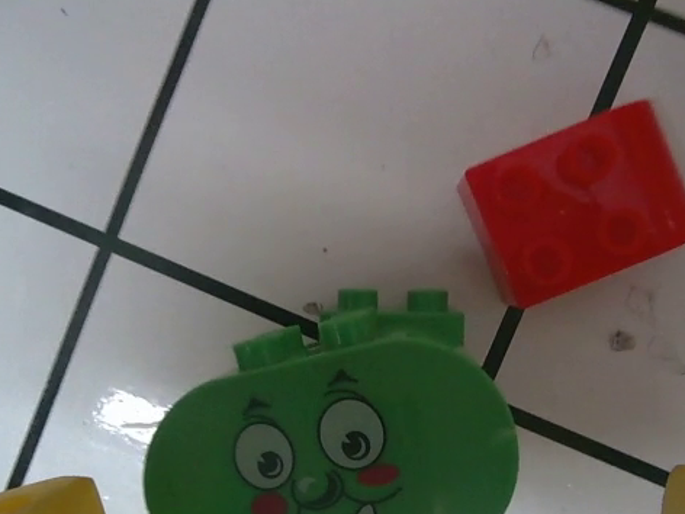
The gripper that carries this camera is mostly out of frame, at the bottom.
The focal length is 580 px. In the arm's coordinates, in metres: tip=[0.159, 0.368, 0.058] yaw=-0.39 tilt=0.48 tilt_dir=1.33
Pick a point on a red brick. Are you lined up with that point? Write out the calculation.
Red brick: at (581, 221)
Where the gripper would land: (379, 503)
Error right in the picture ≈ 0.040 m
Error up in the picture ≈ 0.048 m
Picture right, in the arm's axes = (cos(yaw), sin(yaw)) = (cos(-0.39), sin(-0.39)) = (0.925, -0.380)
Picture up, in the arm's axes = (-sin(yaw), cos(yaw)) = (0.380, 0.925)
Move = error right * picture right + error up * picture up = 0.040 * (0.925, -0.380) + 0.048 * (0.380, 0.925) = (0.055, 0.029) m
Goal = tip + move = (0.159, 0.368) + (0.055, 0.029) = (0.214, 0.397) m
Length of the move = sqrt(0.055^2 + 0.029^2) = 0.062 m
Lined up (within 0.02 m)? 0.062 >= 0.02, so no
